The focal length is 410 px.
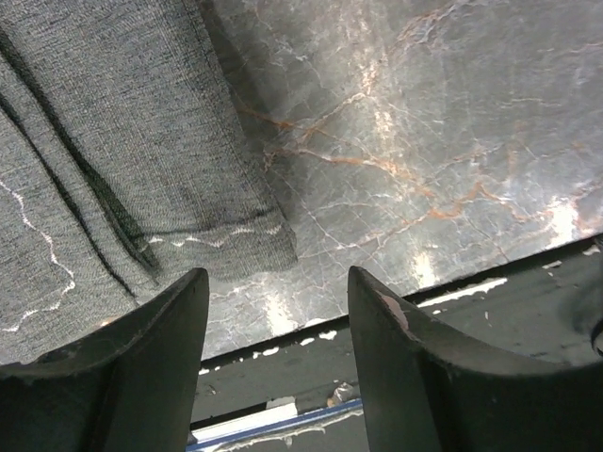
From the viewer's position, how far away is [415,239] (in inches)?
7.71

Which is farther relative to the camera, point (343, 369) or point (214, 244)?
point (343, 369)

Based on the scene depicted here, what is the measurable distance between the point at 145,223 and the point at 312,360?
0.122 m

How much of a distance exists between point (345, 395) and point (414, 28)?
0.654ft

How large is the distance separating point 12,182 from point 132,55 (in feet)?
0.235

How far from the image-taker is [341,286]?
206 millimetres

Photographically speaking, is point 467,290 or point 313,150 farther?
point 467,290

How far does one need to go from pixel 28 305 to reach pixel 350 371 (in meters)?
0.169

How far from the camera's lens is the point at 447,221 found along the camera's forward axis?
193 mm

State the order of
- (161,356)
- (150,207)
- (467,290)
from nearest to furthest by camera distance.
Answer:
(161,356) → (150,207) → (467,290)

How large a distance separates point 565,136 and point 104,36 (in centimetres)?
18.5

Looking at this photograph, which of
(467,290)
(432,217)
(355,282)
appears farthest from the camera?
(467,290)

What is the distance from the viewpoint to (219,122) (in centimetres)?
13.9

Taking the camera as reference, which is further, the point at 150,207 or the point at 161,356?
the point at 150,207

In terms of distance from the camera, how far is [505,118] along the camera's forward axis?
170 millimetres

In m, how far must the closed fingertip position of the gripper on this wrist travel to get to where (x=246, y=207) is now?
0.030

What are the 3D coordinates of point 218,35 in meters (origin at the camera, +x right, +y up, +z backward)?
(-0.030, 0.069, -0.145)

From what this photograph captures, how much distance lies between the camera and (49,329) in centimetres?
18.2

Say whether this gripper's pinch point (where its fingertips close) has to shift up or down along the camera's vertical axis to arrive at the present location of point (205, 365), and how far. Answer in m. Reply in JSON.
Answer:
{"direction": "down", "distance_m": 0.060}

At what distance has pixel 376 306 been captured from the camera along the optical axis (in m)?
0.106

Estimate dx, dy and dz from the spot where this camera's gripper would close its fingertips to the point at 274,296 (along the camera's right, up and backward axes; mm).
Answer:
(-4, -16, -57)

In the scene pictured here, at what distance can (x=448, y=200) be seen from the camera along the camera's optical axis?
18.7 centimetres

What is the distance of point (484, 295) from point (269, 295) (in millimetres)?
112

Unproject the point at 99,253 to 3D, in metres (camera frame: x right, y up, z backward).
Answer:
(-0.086, -0.012, -0.168)

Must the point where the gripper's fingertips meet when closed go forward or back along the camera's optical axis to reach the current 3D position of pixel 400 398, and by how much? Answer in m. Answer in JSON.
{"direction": "back", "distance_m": 0.066}

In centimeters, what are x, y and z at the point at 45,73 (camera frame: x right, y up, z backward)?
(-9.2, 5.5, -14.1)

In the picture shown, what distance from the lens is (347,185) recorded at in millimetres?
179
